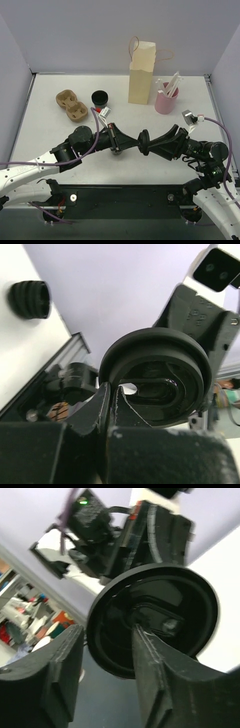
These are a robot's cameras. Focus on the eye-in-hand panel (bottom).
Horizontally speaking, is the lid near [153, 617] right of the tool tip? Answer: yes
